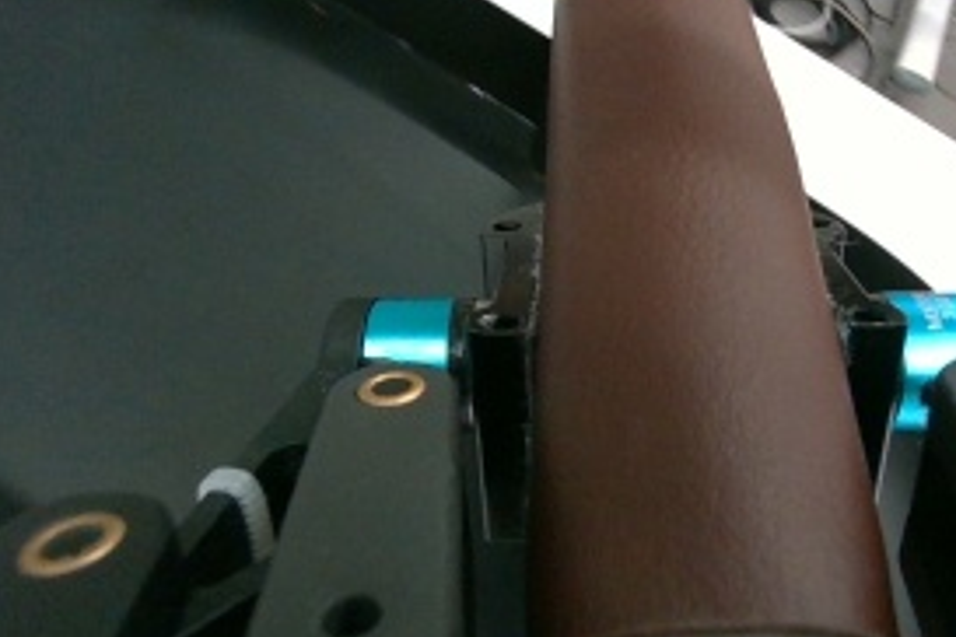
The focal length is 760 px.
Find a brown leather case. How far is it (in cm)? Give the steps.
Position in the image: (702, 327)
Edges: (537, 318), (835, 318)
Span in pixels = 835 - 537 = 298 px
Real span ≈ 3.4 cm
Depth = focal length * real span / span in pixels = 760 * 3.4 / 298 = 8.7 cm
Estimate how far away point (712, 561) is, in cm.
6.7
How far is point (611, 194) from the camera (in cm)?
9.2
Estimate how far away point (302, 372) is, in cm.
15.8
